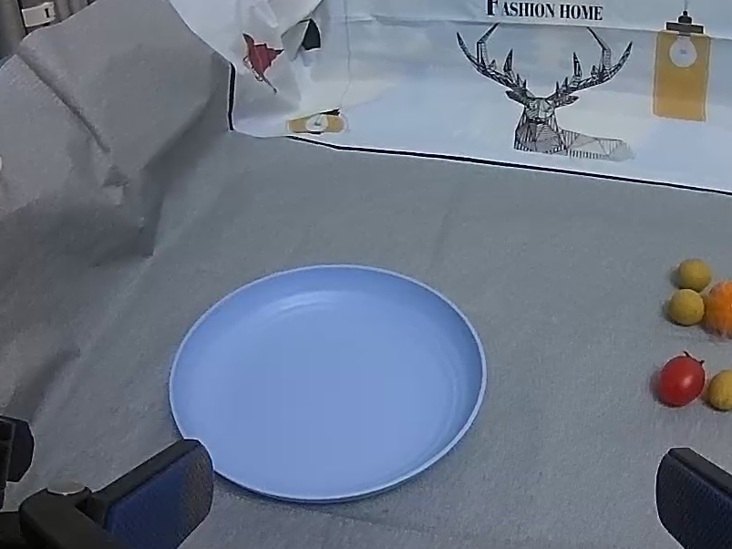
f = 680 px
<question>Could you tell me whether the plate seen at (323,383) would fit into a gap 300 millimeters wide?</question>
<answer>yep</answer>
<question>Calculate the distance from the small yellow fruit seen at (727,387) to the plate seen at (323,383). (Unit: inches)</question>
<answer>10.2 inches</answer>
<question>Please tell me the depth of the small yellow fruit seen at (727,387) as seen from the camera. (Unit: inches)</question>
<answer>16.0 inches</answer>
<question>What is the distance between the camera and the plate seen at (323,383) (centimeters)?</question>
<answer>42.8 centimeters</answer>
